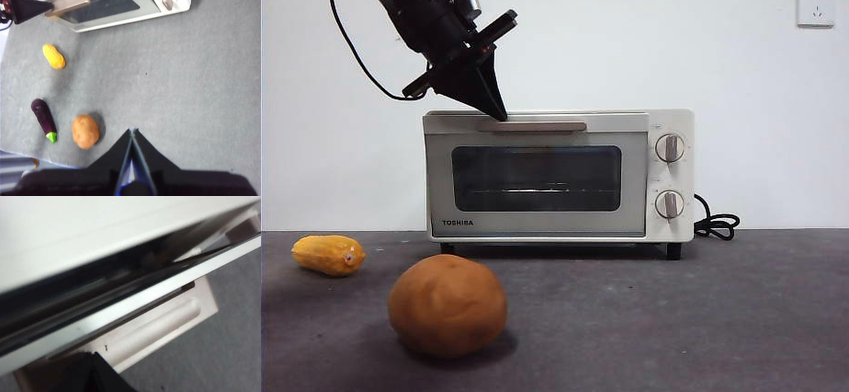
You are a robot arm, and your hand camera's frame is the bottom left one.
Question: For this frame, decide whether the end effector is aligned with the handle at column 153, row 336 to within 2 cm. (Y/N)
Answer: N.

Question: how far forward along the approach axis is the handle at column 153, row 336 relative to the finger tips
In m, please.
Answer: 0.03 m.

